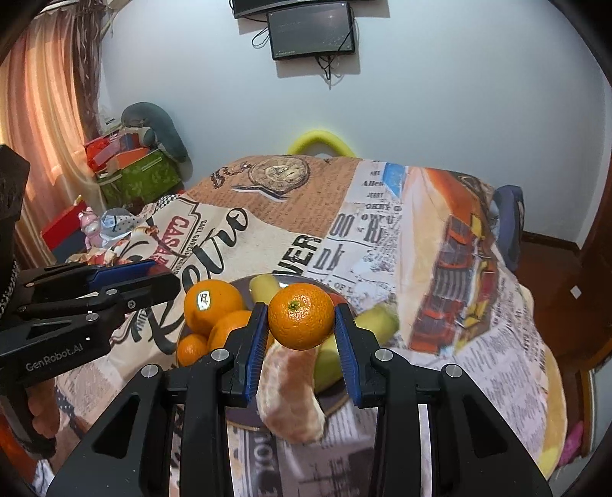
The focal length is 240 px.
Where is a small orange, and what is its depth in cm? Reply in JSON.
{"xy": [300, 313], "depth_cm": 10.3}
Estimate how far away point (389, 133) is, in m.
1.007
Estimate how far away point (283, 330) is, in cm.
10.3
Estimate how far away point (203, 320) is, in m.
0.201
